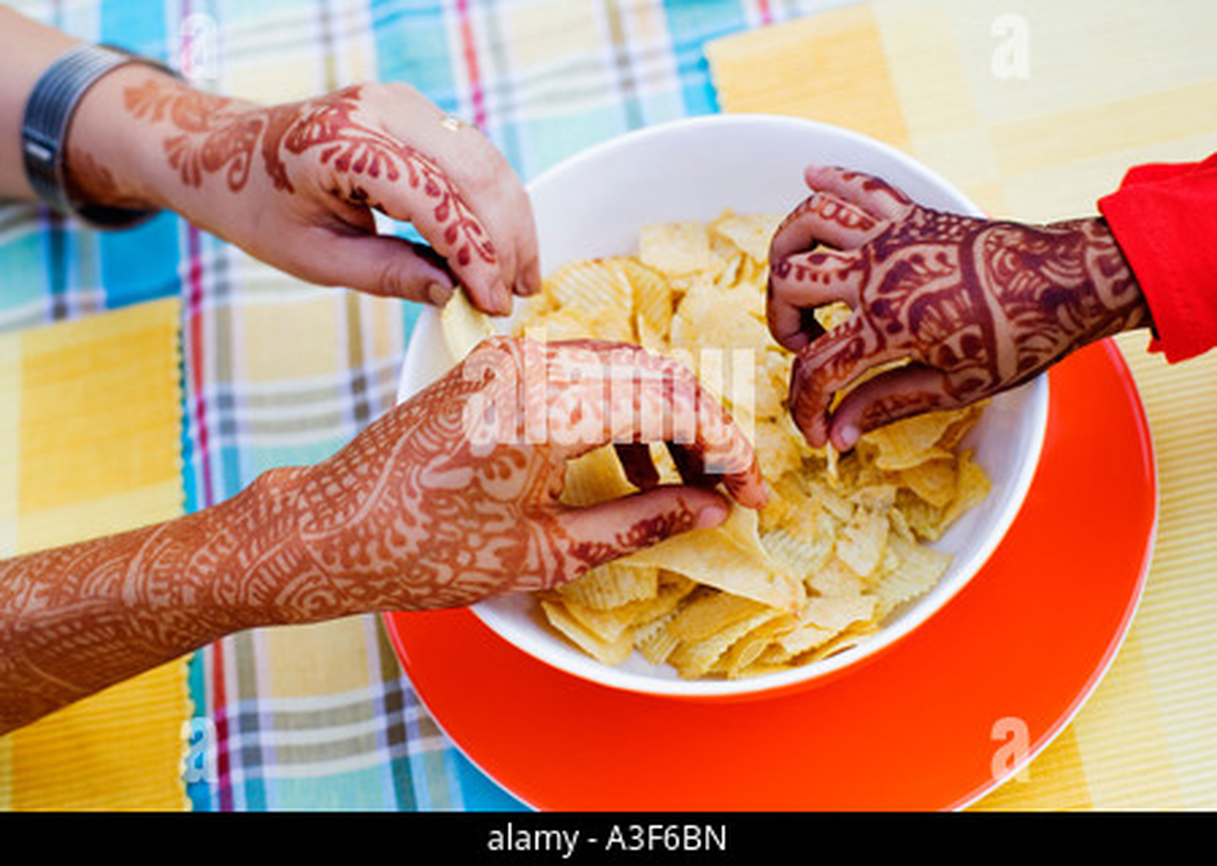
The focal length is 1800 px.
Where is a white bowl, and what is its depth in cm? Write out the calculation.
Pixel: (704, 190)
Opposite edges: (661, 125), (861, 661)
Size in the image = √((861 − 661)² + (661 − 125)²) = 572 px
Physical size ≈ 21.9 cm
Distance = focal length × physical size / size in the image = 1800 × 21.9 / 572 = 68.9 cm
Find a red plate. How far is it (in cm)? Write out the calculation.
Pixel: (858, 713)
Opposite edges: (496, 778), (1150, 550)
Size in the image = √((1150 − 496)² + (778 − 550)²) = 693 px
Physical size ≈ 25.3 cm
Distance = focal length × physical size / size in the image = 1800 × 25.3 / 693 = 65.7 cm
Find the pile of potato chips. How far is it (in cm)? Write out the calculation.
Pixel: (812, 504)
Opposite edges: (617, 261), (845, 645)
Size in the image = √((845 − 617)² + (645 − 261)²) = 447 px
Physical size ≈ 15.9 cm
Distance = focal length × physical size / size in the image = 1800 × 15.9 / 447 = 64.0 cm
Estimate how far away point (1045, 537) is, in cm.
66.1
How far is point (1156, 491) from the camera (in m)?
0.658
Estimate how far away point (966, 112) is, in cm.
75.7
